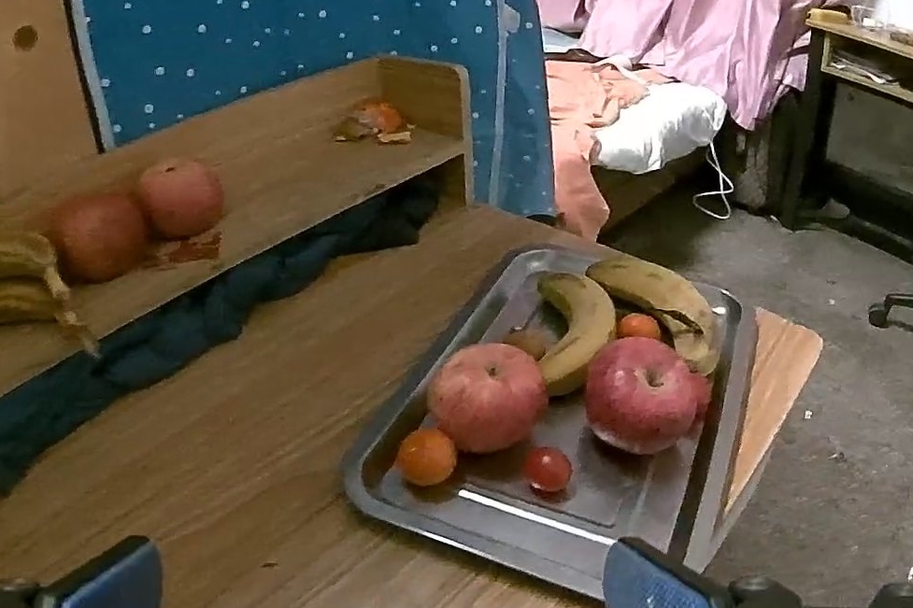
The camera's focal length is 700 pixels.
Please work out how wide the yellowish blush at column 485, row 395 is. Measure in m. Close to 0.066 m.
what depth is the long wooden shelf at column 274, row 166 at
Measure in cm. 59.8 cm.
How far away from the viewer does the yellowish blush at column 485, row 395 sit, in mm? Looks like 375 mm.
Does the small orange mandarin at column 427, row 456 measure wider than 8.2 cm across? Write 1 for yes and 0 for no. 0
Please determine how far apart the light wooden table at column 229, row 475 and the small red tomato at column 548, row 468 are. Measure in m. Estimated: 0.189 m.
